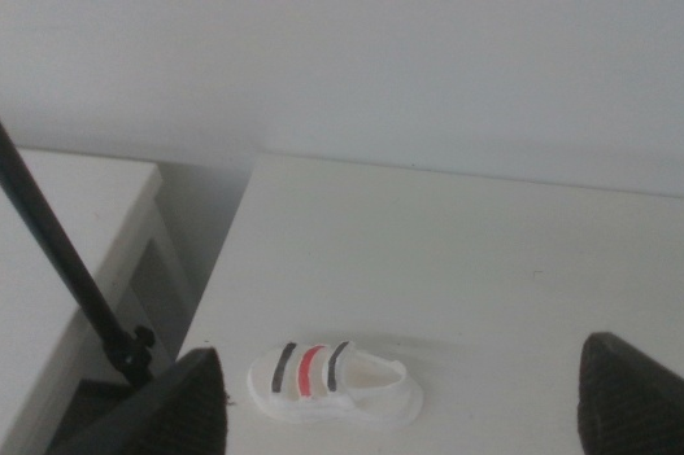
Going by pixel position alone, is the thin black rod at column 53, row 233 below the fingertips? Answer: No.
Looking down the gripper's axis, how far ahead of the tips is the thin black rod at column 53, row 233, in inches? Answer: Roughly 10.8 in ahead of the tips.
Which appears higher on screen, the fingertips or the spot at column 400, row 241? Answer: The spot at column 400, row 241 is higher in the photo.
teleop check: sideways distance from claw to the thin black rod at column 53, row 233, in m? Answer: I'd say 0.230 m to the left.
